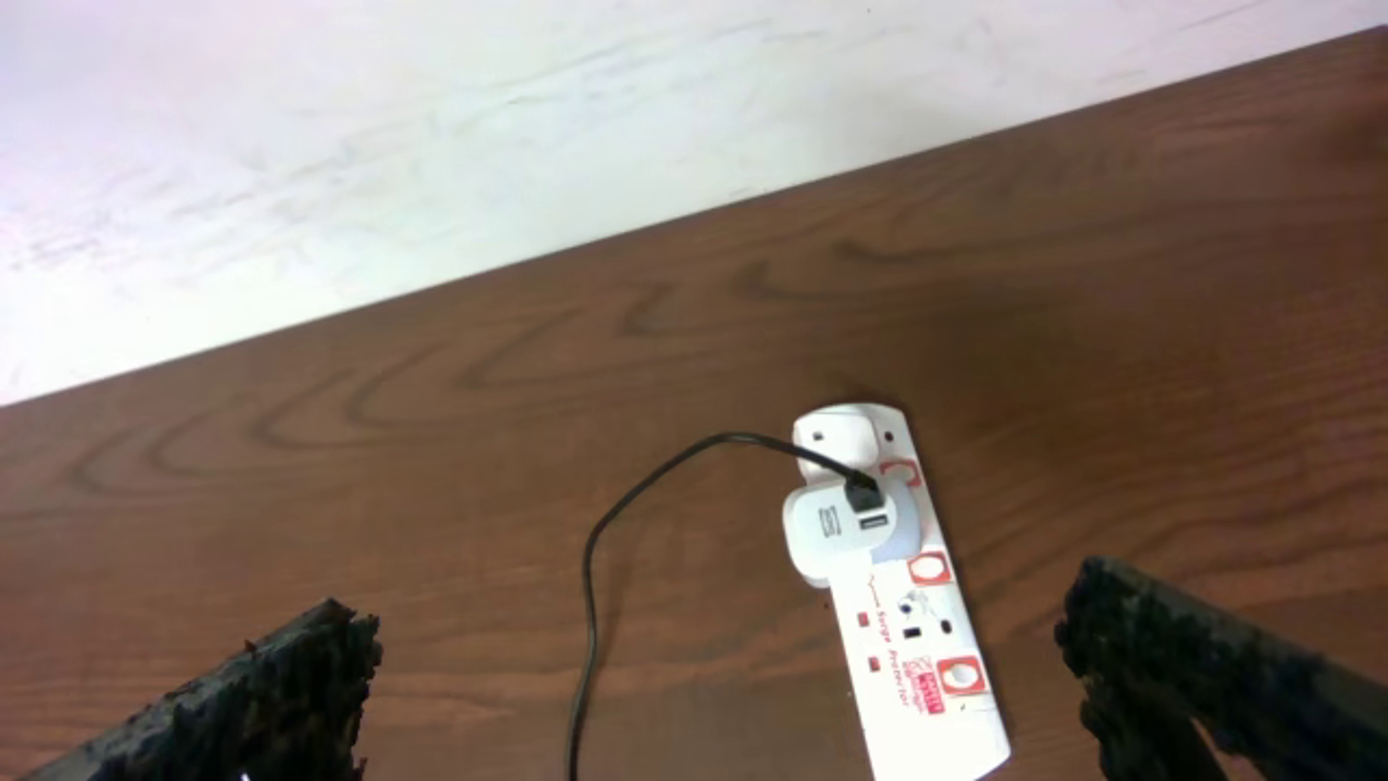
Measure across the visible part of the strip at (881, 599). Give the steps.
True size ≈ 6.6 cm
Endpoints: (836, 614), (955, 575)
Apparent size = √((955 - 836)² + (614 - 575)²) = 125 px
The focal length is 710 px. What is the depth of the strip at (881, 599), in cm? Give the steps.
Distance = focal length × true size / apparent size = 710 × 6.6 / 125 = 37.5 cm
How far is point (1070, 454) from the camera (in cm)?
40.2
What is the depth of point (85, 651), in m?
0.526
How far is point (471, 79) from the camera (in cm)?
44.9
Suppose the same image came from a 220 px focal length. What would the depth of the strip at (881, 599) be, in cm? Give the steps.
Distance = focal length × true size / apparent size = 220 × 6.6 / 125 = 11.6 cm
